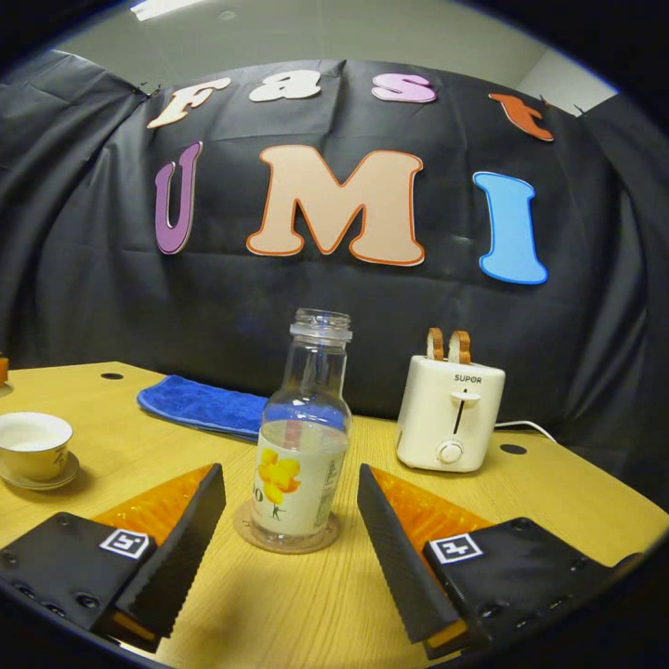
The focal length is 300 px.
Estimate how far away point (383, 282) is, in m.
0.553
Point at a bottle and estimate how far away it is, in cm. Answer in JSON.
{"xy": [303, 436], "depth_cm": 16.6}
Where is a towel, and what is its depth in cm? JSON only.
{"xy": [201, 405], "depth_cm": 45.0}
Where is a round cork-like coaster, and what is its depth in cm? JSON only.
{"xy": [286, 539], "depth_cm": 17.6}
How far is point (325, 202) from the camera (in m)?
0.565
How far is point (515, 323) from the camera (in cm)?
48.1
